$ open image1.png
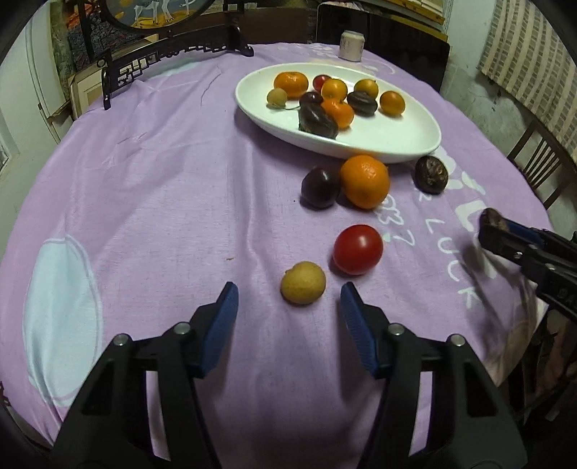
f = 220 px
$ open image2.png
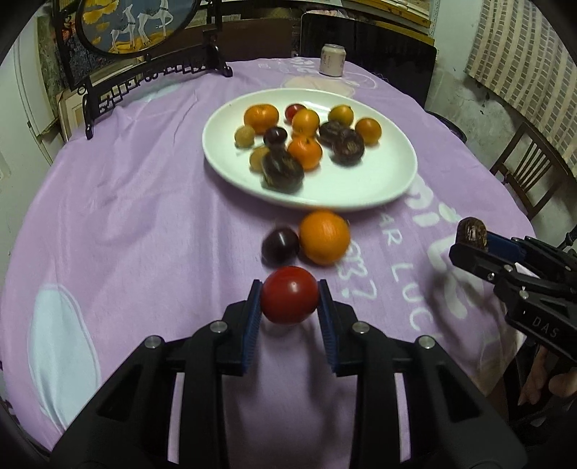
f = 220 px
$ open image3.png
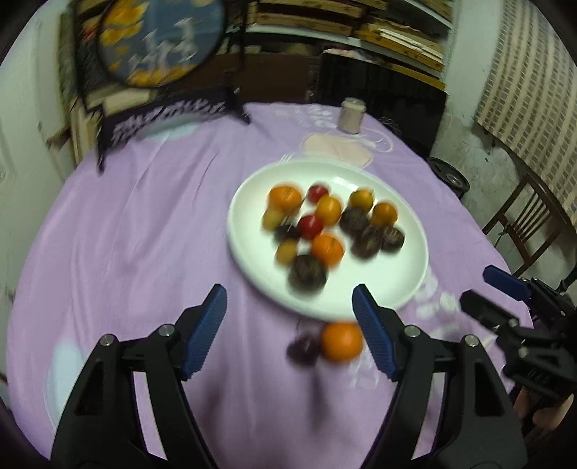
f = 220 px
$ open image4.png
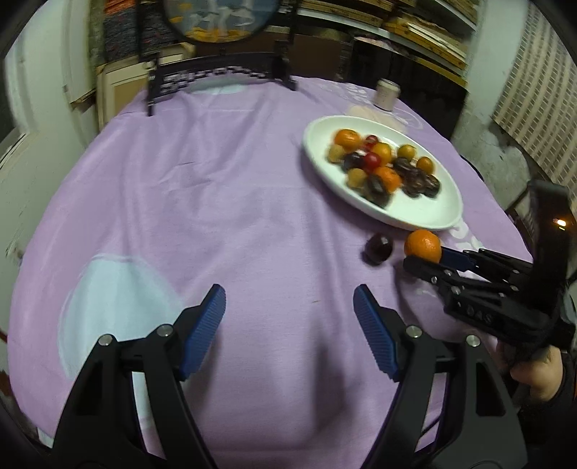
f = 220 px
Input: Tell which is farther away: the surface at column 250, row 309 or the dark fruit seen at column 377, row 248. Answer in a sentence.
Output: The dark fruit seen at column 377, row 248 is further.
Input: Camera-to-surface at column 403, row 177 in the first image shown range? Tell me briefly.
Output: 194 mm from the camera.
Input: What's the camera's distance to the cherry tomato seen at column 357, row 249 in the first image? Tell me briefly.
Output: Maybe 122 mm.
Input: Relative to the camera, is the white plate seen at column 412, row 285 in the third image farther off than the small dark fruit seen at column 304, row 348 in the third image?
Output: yep
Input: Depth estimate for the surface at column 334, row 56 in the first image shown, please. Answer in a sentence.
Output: It's about 473 mm away.
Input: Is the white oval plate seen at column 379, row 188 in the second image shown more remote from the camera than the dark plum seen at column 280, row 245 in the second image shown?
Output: yep
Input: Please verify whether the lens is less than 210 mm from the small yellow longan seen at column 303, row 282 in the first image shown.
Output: yep
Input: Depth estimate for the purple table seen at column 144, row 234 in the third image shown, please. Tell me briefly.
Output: Estimated at 242 mm.
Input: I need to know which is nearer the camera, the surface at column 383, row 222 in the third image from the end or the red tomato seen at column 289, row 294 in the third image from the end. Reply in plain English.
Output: The red tomato seen at column 289, row 294 in the third image from the end, by the look of it.
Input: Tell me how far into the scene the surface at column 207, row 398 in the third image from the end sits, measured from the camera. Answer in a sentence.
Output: I'd estimate 42 mm.
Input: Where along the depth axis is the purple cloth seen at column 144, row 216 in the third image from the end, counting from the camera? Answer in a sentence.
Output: Its depth is about 187 mm.
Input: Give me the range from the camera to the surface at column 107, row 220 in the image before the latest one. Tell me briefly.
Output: 250 mm.
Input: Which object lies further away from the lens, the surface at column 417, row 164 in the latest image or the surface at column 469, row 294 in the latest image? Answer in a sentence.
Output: That's the surface at column 417, row 164 in the latest image.
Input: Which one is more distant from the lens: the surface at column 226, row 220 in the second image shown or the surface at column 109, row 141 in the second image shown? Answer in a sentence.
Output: The surface at column 109, row 141 in the second image shown is deeper.
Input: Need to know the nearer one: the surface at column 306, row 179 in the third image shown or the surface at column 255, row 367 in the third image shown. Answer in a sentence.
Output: The surface at column 255, row 367 in the third image shown is closest.
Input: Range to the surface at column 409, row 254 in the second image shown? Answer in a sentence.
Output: It's about 186 mm away.
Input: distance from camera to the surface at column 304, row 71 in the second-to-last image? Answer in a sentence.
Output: It's 984 mm away.
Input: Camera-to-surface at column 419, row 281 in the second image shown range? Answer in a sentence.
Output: Its depth is about 170 mm.
